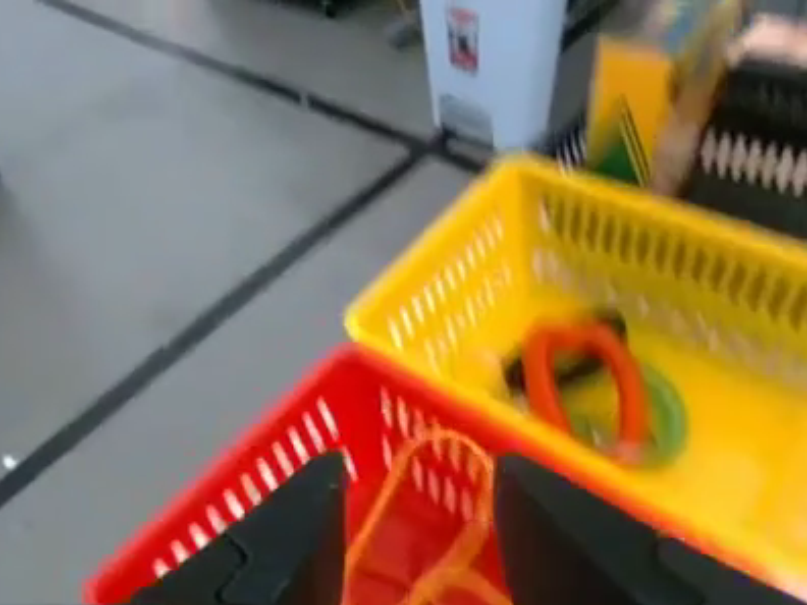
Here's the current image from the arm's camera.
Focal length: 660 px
> Right or left: which way to slide the gripper toward the yellow basket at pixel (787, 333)?
Pretty sure it's right.
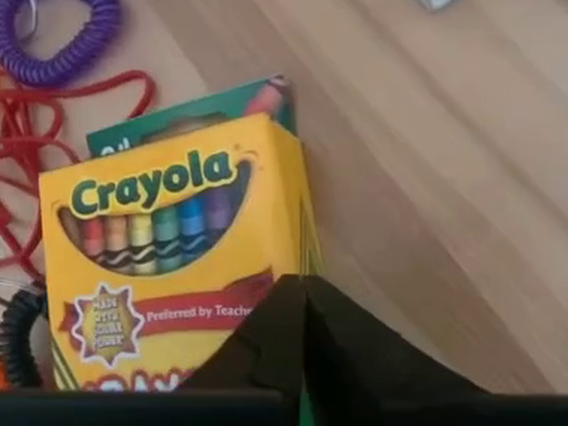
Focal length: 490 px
> Right or left: which way to slide the gripper toward the yellow-and-green crayon box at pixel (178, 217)?
Pretty sure it's left.
